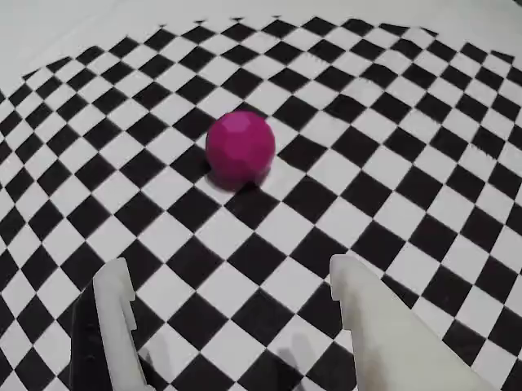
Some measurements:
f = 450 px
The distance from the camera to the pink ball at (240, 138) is 19.7 cm.
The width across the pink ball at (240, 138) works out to 3.2 cm.
